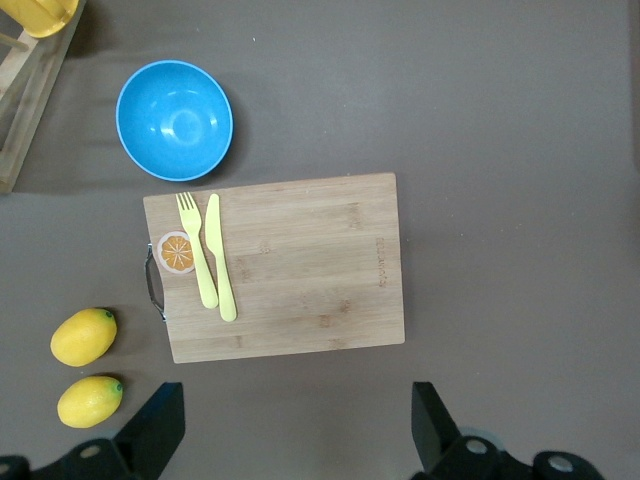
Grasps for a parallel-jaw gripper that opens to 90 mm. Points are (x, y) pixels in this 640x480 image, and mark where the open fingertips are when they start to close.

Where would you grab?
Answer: [[67, 310], [109, 358]]

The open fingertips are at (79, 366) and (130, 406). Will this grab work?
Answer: No

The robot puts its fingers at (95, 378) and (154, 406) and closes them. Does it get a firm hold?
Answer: No

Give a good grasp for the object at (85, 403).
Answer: [[67, 378], [117, 419]]

